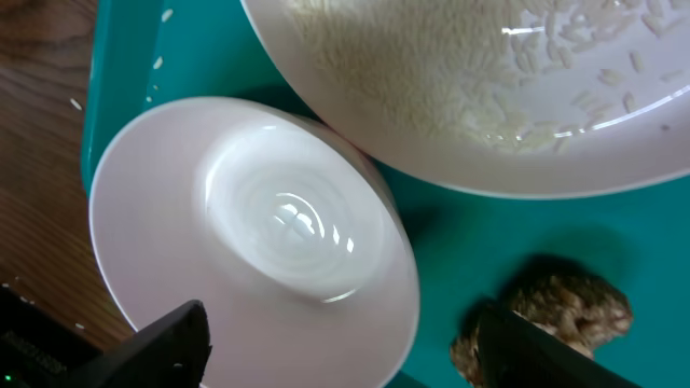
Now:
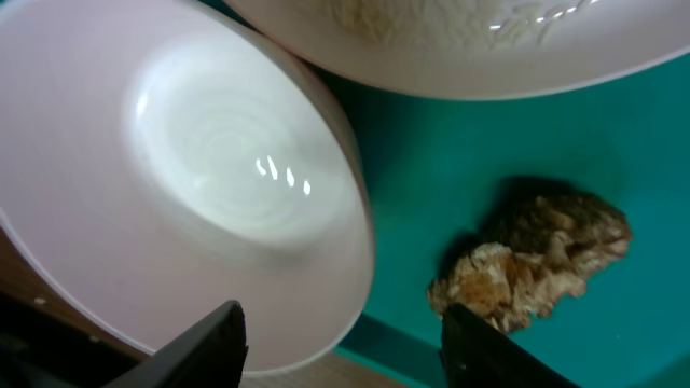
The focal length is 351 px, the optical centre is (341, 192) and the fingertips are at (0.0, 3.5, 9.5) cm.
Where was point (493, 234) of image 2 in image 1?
[512, 303]
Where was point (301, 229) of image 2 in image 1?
[341, 282]
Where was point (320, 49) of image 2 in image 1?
[379, 144]
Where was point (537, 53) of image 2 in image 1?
[553, 160]
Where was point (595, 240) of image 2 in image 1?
[601, 318]
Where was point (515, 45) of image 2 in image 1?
[536, 152]
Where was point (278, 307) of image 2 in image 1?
[318, 352]
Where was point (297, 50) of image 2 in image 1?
[359, 144]
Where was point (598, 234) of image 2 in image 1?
[604, 313]
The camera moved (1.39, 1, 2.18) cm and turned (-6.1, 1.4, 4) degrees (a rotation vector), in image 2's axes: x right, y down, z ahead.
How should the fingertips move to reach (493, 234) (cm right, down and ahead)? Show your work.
In image 1: (512, 303)
Lens distortion: small, but the shift is too small to rely on once the turn is undone
Estimated depth ≈ 12.1 cm
Right of the camera = (x − centre x) × depth ÷ focal length = (493 − 341) × 12.1 ÷ 351 = 5.2 cm
Down from the camera = (y − centre y) × depth ÷ focal length = (234 − 192) × 12.1 ÷ 351 = 1.4 cm
From the fingertips = (right, down, depth) − fingertips = (5.2, 1.4, 12.1) − (0.0, 3.5, 9.5) = (5.2, -2.1, 2.6) cm
Would the fingertips close on that exact spot? no
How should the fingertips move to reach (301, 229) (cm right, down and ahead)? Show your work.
In image 1: (341, 282)
Lens distortion: small
Without the rotation = (341, 282) rotated by (6.1, -1.4, -4) degrees = (337, 243)
Disparity in x = 337 − 301 = 36 px
Pixels from centre = 337 − 341 = -4 px
Depth = (focal length × move right − pixels from centre × move ahead) ÷ disparity = (351 × 1.39 − (-4) × 2.18) ÷ 36 = (487.89 − (-8.72)) ÷ 36 = 496.61 ÷ 36 = 13.8 cm
Right of the camera = (x − centre x) × depth ÷ focal length = (301 − 341) × 13.8 ÷ 351 = -1.6 cm
Down from the camera = (y − centre y) × depth ÷ focal length = (229 − 192) × 13.8 ÷ 351 = 1.5 cm
From the fingertips = (right, down, depth) − fingertips = (-1.6, 1.5, 13.8) − (0.0, 3.5, 9.5) = (-1.6, -2.0, 4.3) cm
Would the fingertips close on that exact spot? no
